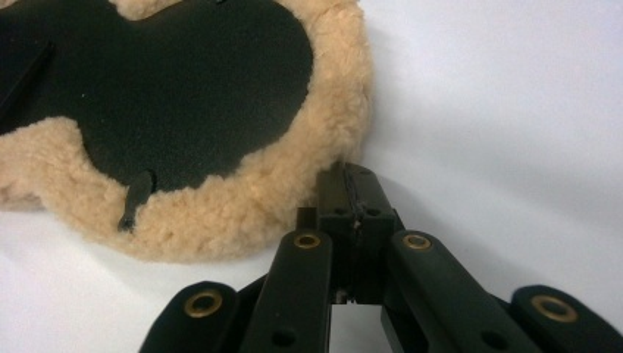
- estimated depth of the spot at pixel (407, 168): 118 mm.
- farther from camera (the spot at pixel (135, 24) vs the spot at pixel (185, 83)): The spot at pixel (135, 24).
- sensor-to-spot at pixel (41, 230) distance: 124 mm.
- the spot at pixel (507, 259) z distance from camera: 100 mm.
- the spot at pixel (415, 214) observed depth: 111 mm.
- sensor-to-spot at pixel (450, 49) distance: 136 mm.
